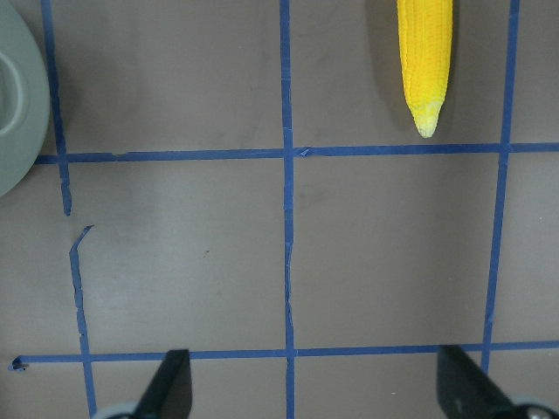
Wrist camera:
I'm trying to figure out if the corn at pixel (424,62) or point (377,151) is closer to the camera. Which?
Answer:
The corn at pixel (424,62).
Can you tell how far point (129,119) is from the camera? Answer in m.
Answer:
0.429 metres.
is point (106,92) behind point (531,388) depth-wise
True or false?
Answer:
False.
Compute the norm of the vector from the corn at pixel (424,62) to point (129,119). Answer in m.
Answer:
0.303 metres.
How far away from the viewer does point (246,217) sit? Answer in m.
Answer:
0.454 metres.
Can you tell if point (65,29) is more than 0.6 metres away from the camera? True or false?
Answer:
False.
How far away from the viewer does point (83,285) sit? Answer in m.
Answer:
0.467 metres.
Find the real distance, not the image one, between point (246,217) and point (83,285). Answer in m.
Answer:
0.206 metres.
